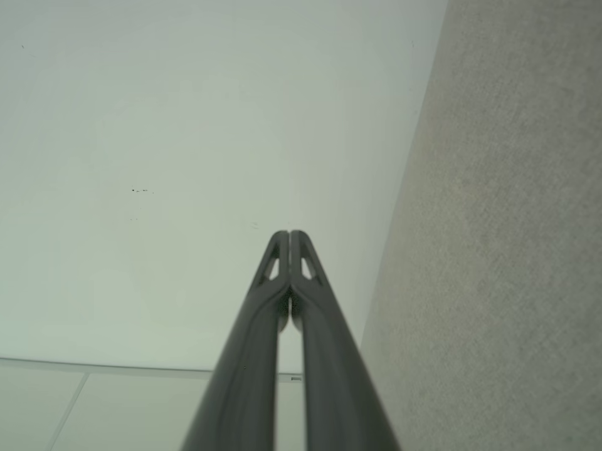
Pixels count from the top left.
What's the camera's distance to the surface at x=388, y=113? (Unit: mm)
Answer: about 546 millimeters
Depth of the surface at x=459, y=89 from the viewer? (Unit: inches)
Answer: about 10.0 inches
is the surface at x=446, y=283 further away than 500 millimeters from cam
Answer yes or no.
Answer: no
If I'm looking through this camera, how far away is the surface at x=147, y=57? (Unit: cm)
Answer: about 48.1 centimeters
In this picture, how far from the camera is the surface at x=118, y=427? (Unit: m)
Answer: about 0.693 meters
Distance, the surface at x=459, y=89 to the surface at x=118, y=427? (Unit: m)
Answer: about 0.929 meters
